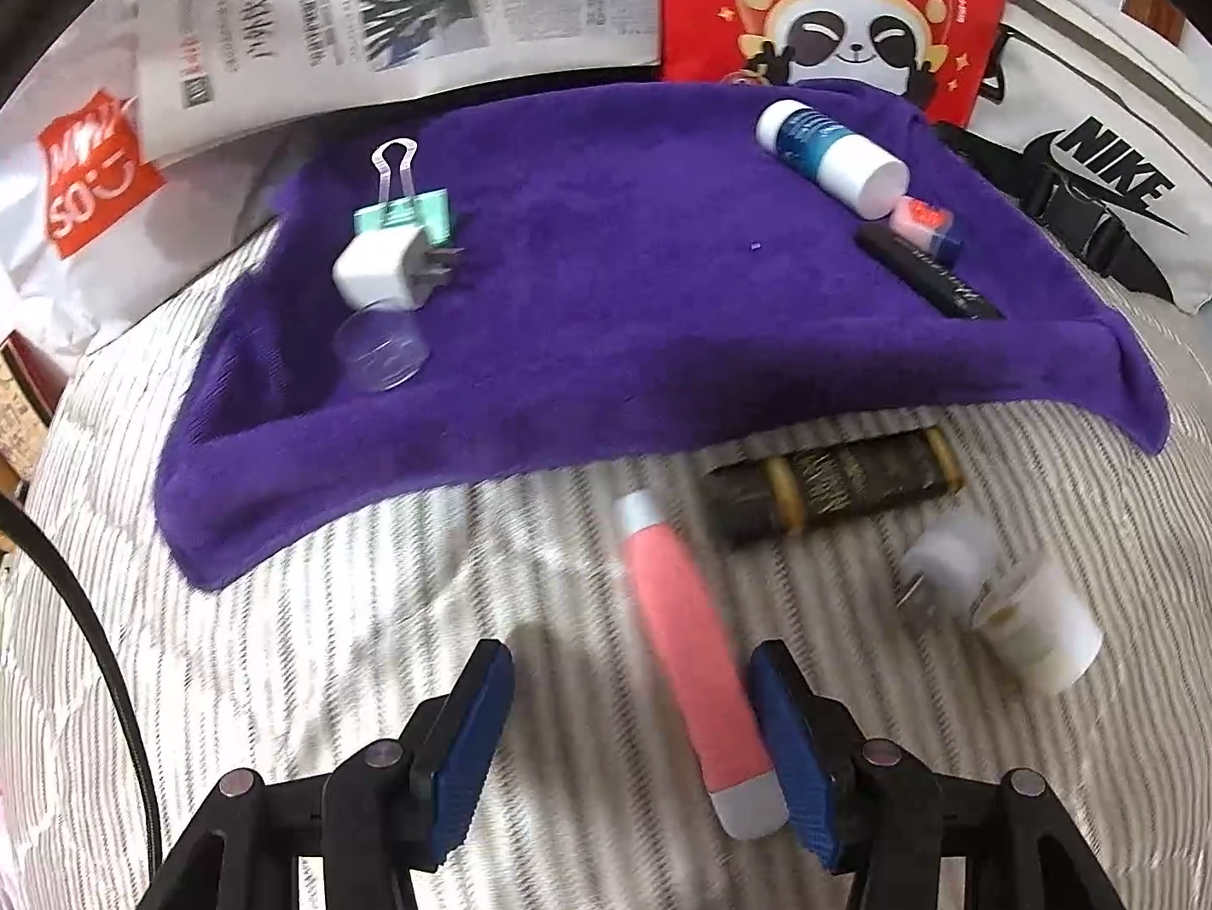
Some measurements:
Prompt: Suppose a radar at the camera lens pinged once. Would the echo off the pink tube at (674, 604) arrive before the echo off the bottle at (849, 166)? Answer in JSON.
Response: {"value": "yes"}

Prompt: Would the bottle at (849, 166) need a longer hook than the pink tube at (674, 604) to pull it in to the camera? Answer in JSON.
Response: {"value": "yes"}

